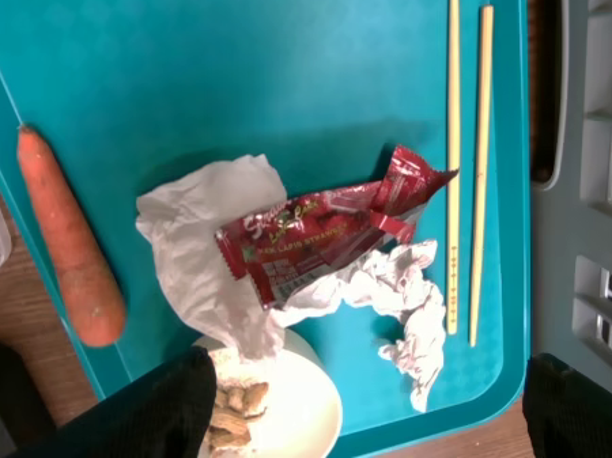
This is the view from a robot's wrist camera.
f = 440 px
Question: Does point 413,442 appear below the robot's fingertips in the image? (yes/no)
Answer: Yes.

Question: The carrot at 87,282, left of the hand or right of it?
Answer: Left.

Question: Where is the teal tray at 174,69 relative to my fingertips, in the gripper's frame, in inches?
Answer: 4.2 in left; 1.5 in up; 7.1 in forward.

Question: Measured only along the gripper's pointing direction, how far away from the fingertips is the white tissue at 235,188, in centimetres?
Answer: ~16.5 cm.

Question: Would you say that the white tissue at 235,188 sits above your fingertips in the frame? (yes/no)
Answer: Yes.

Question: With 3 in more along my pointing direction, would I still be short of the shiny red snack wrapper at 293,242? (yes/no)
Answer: Yes.

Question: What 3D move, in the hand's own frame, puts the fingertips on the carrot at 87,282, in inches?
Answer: 6.3 in left; 2.8 in down; 5.3 in forward.

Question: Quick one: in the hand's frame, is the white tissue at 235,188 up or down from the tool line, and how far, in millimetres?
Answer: 27 mm down.

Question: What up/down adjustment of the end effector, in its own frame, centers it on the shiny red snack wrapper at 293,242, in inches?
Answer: 2.1 in down.

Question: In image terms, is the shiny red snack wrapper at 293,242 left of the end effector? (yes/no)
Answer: Yes.

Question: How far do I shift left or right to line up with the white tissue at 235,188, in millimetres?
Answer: 78 mm left.

